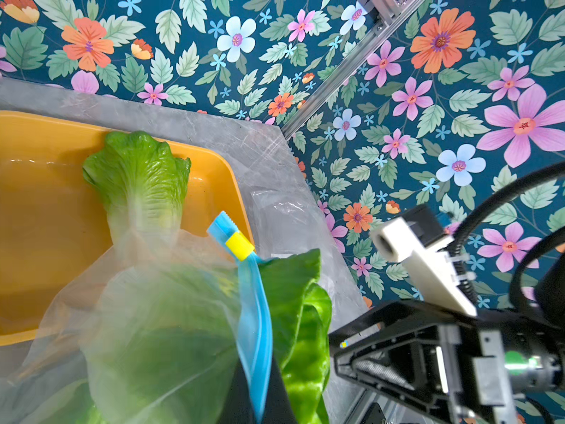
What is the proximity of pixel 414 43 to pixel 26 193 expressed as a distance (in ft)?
2.617

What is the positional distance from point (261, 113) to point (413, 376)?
2.255ft

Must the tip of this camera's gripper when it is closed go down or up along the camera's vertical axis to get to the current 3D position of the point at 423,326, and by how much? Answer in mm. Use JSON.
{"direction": "down", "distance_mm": 21}

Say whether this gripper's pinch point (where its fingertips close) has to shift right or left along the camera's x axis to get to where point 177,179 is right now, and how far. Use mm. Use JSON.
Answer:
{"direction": "left", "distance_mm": 151}

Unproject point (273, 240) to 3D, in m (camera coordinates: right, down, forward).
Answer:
(-0.025, 0.064, 0.555)

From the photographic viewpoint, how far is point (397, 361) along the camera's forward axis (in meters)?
0.182

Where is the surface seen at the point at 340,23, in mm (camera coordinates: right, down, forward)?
(132, -413, 570)

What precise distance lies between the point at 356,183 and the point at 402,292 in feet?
1.034

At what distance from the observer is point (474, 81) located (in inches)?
21.22

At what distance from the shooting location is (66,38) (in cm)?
33.9

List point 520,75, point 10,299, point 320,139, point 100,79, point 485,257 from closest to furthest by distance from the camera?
point 10,299 < point 100,79 < point 520,75 < point 485,257 < point 320,139

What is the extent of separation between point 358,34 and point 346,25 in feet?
0.193

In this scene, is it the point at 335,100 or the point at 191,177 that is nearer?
the point at 191,177

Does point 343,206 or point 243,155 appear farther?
point 343,206

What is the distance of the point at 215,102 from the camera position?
0.592 meters

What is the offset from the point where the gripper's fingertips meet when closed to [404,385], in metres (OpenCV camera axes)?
(0.094, 0.064, 0.081)

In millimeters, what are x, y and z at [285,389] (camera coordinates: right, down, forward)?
(0, 48, 69)

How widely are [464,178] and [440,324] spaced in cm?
52.6

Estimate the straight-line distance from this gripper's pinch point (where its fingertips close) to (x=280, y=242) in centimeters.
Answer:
47.4

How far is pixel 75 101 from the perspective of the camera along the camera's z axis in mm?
380

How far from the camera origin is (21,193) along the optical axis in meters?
0.278

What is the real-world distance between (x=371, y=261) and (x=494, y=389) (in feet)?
1.962

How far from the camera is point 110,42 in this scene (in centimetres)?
37.4

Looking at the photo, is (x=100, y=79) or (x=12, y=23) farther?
(x=100, y=79)

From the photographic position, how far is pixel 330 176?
30.81 inches

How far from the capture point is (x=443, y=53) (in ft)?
1.846

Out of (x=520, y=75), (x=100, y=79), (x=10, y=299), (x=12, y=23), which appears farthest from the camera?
(x=520, y=75)
